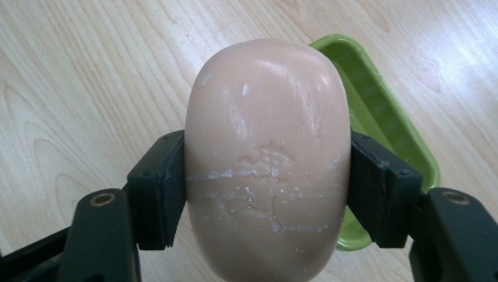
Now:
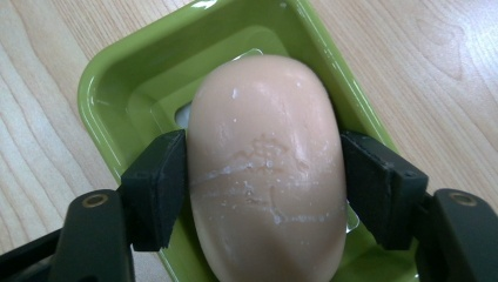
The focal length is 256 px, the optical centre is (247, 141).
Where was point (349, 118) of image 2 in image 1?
[384, 111]
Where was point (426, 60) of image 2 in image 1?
[418, 80]
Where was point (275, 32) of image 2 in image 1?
[336, 64]
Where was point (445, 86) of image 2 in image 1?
[431, 96]
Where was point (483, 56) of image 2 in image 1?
[451, 78]
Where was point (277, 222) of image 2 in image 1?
moved
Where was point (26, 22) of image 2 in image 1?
[175, 58]
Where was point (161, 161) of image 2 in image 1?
on the gripper
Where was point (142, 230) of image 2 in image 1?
on the gripper
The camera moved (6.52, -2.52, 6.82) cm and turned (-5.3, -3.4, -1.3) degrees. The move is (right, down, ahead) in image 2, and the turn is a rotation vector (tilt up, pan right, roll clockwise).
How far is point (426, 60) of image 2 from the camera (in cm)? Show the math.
Same point in image 1: (418, 80)
Lens distortion: small
With the camera's turn undone = (418, 80) rotated by (5.3, 3.4, 1.3) degrees = (448, 55)
Disparity in x = 448 - 426 = 22 px
Pixels from centre = 448 - 247 = 201 px
Depth = (focal length * move right - pixels from centre * move ahead) / disparity = (256 * 6.52 - 201 * 6.82) / 22 = (1669.12 - 1370.82) / 22 = 298.3 / 22 = 13.6 cm
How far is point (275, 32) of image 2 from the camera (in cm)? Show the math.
Same point in image 1: (336, 64)
Lens distortion: small
With the camera's turn undone = (336, 64) rotated by (5.3, 3.4, 1.3) degrees = (359, 38)
Disparity in x = 359 - 275 = 84 px
Pixels from centre = 359 - 247 = 112 px
Depth = (focal length * move right - pixels from centre * move ahead) / disparity = (256 * 6.52 - 112 * 6.82) / 84 = (1669.12 - 763.84) / 84 = 905.28 / 84 = 10.8 cm
